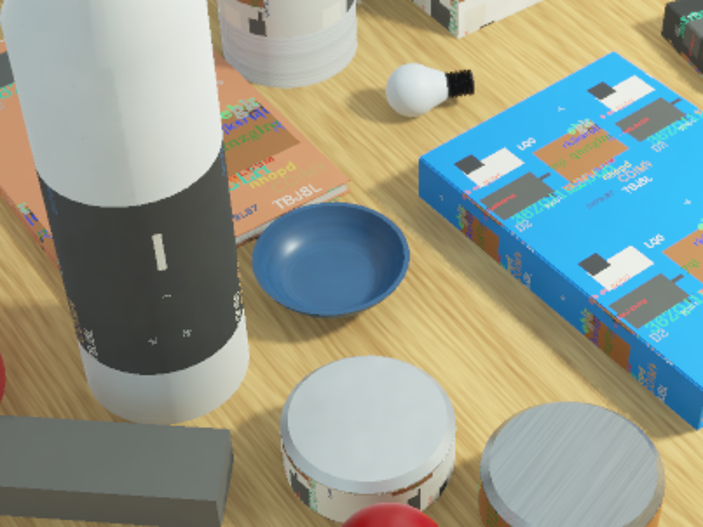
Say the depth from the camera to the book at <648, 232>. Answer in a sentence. The distance from the camera to the book at <648, 232> is 830 mm.
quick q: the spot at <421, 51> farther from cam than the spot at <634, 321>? Yes.
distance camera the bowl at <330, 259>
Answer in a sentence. The estimated depth of the bowl at <330, 259> from the camera is 861 mm.
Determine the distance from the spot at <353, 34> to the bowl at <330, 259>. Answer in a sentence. The spot at <353, 34> and the bowl at <330, 259> sit about 188 mm from each other.
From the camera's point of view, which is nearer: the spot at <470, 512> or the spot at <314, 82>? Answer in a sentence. Comparing the spot at <470, 512> with the spot at <314, 82>, the nearer to the camera is the spot at <470, 512>.
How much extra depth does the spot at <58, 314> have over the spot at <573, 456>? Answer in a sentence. Compared with the spot at <573, 456>, the spot at <58, 314> is farther from the lens by 121 mm.
